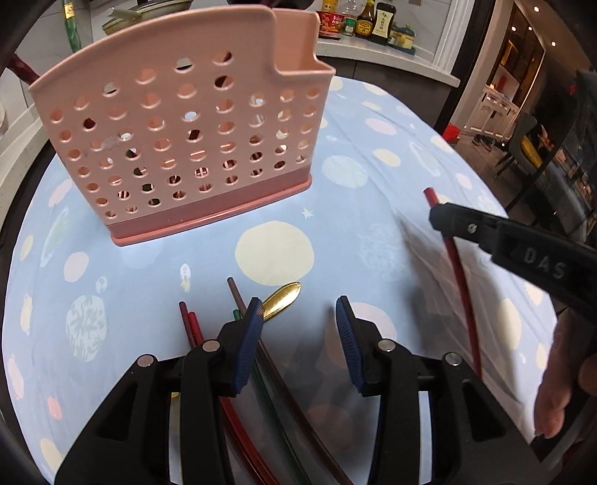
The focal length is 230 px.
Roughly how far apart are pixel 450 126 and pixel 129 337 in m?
1.57

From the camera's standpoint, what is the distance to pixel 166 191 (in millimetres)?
131

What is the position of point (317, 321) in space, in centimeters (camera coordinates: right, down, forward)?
(1.2, 4.9, 13.7)

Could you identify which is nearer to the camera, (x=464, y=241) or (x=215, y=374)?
(x=215, y=374)

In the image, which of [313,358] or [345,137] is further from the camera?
[345,137]

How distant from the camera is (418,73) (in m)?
0.55

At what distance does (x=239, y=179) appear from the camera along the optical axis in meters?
0.15

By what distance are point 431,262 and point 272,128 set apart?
160 millimetres

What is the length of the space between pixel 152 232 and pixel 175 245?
0.02 metres

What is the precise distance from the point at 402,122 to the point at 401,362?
14.57 inches

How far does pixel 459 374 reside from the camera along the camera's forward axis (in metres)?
0.06

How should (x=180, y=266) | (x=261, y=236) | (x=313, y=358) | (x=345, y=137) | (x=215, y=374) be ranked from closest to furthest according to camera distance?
(x=215, y=374), (x=313, y=358), (x=180, y=266), (x=261, y=236), (x=345, y=137)

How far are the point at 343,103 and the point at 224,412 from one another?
40.1cm

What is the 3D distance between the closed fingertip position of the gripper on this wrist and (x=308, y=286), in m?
0.02

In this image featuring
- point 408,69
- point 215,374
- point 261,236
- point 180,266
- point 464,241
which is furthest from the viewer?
point 408,69

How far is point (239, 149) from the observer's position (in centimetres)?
13.3

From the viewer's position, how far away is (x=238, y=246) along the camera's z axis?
159 millimetres

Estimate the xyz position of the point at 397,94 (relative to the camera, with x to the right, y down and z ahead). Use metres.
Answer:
(0.349, -0.525, 0.636)

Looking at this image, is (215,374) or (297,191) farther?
(297,191)

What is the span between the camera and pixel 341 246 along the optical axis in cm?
16.9

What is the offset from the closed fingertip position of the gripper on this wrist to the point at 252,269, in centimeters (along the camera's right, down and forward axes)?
(-3.1, -1.6, 2.1)

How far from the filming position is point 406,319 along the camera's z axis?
0.467 ft

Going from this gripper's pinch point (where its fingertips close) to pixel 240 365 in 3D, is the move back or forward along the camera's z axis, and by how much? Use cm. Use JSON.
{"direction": "back", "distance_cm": 5.8}

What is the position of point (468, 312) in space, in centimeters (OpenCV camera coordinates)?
(11.6, 4.8, 12.0)

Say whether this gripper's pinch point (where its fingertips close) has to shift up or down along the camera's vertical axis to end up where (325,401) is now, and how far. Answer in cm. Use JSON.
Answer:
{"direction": "down", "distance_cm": 5.8}

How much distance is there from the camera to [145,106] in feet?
0.26

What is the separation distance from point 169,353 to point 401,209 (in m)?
0.22
